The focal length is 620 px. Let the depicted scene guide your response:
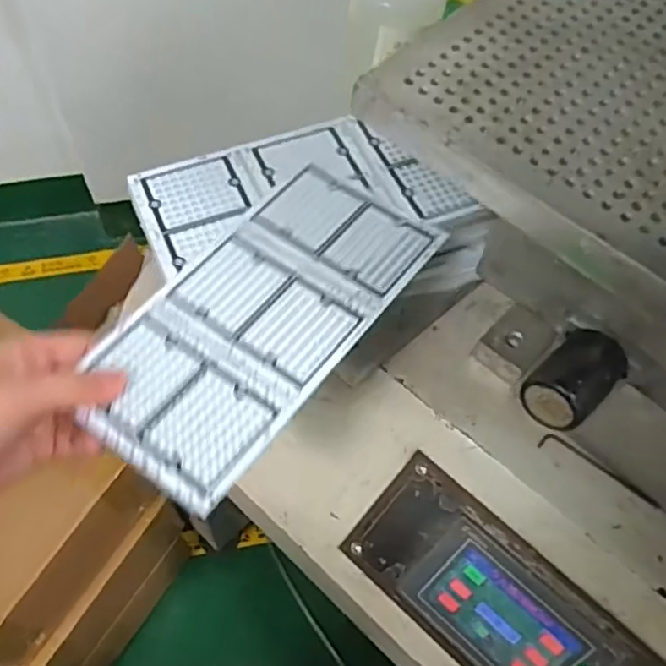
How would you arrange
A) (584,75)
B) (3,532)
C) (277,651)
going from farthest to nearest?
(277,651) > (3,532) > (584,75)

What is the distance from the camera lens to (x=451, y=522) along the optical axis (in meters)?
0.444

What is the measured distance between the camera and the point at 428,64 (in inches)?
14.18

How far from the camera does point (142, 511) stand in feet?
2.673

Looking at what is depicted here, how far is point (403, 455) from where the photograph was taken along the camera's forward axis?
463 millimetres

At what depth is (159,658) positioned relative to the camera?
969 mm

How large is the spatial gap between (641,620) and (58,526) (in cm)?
56.3

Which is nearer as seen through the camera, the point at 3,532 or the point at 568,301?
the point at 568,301

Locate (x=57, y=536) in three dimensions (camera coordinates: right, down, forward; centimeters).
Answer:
(-30.8, 22.8, 64.2)

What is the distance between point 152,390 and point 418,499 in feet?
0.729

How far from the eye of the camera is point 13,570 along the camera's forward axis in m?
0.603

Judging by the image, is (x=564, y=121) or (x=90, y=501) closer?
(x=564, y=121)

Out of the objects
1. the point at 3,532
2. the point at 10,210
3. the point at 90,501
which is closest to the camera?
the point at 3,532

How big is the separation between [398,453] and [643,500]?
0.168 m

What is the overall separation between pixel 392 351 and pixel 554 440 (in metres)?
0.132

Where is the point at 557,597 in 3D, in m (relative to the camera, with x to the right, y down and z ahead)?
(0.150, 0.181, 0.409)

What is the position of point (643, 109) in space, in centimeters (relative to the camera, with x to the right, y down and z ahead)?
(15.6, -10.9, 34.9)

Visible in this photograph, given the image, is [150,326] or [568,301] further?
[150,326]

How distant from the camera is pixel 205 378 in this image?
1.140ft

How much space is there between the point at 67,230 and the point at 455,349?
4.654ft

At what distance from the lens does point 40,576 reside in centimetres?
63.5

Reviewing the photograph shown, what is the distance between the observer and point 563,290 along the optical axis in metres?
0.324

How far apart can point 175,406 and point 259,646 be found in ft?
2.688
